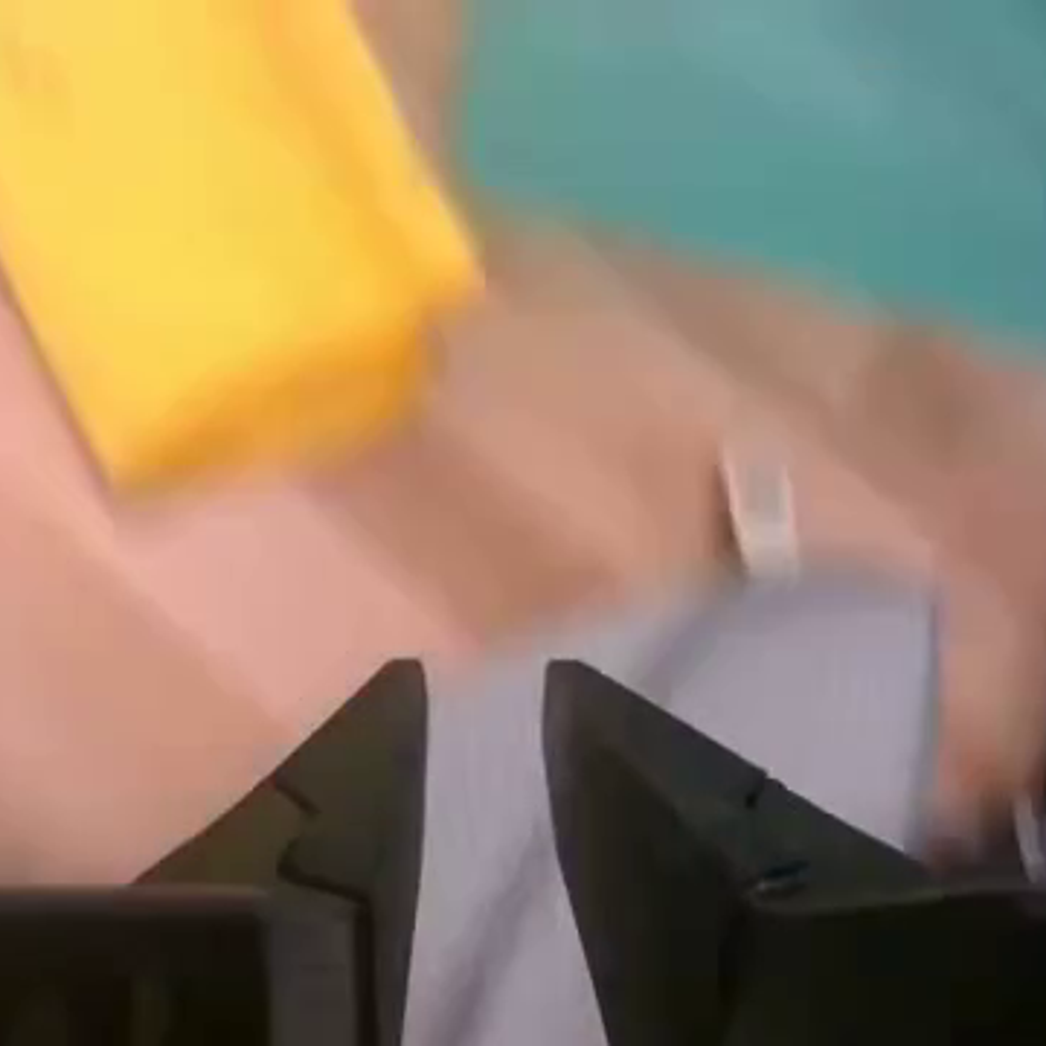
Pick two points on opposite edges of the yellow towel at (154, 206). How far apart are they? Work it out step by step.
True size ≈ 10.5 cm
Edges: (6, 275), (391, 98)
Size in the image = √((391 - 6)² + (275 - 98)²) = 424 px
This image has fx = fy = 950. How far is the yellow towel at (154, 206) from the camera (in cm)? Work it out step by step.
Distance = focal length × true size / size in the image = 950 × 10.5 / 424 = 23.5 cm
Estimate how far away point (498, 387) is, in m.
0.239
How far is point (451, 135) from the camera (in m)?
0.254
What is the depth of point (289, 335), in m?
0.217
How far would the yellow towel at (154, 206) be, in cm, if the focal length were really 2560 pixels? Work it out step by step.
Distance = focal length × true size / size in the image = 2560 × 10.5 / 424 = 63.4 cm
